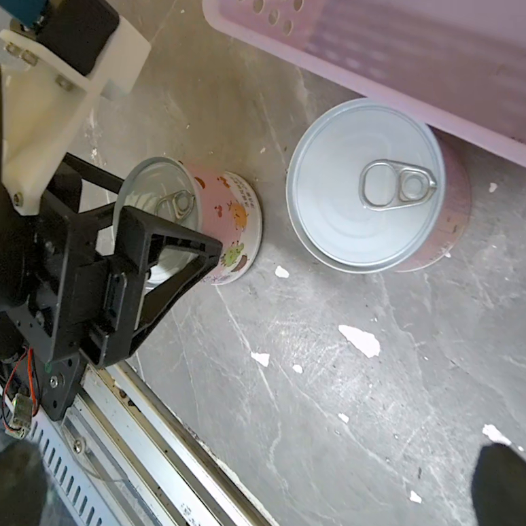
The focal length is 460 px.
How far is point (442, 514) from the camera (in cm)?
23.4
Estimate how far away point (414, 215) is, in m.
0.197
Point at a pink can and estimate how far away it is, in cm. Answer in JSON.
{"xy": [202, 198], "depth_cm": 27.0}
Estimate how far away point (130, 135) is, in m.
0.394
